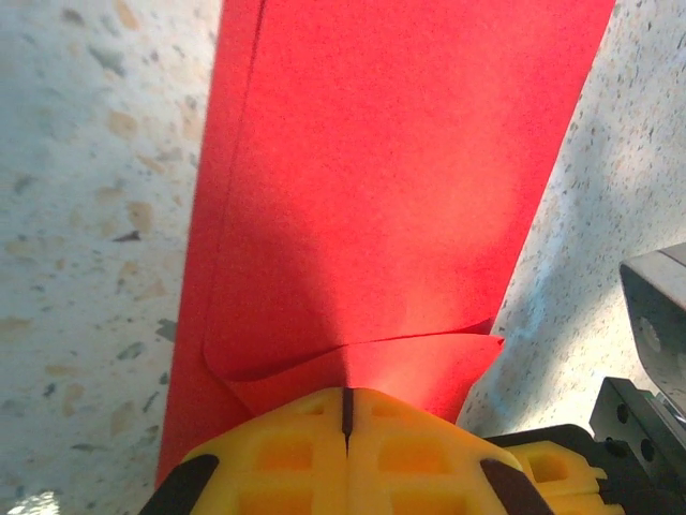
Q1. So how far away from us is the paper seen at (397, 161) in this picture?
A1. about 79 mm

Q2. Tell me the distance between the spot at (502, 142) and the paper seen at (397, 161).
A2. about 36 mm

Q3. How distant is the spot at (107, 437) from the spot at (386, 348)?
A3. about 58 mm

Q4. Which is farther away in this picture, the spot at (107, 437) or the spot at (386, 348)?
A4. the spot at (386, 348)

